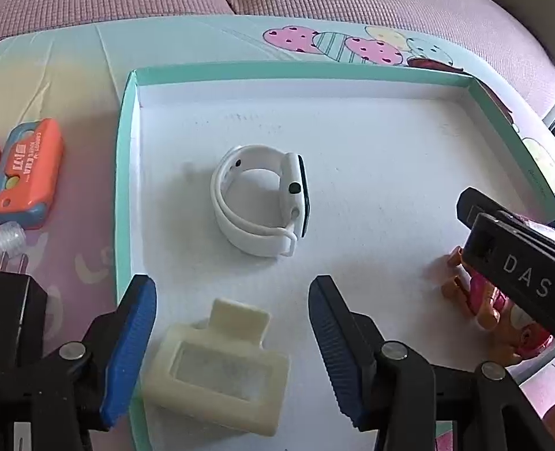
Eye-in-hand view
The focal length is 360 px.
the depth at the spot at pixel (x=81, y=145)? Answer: 19.5cm
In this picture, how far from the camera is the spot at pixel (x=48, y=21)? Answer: 28.8cm
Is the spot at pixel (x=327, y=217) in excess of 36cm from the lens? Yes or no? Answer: no
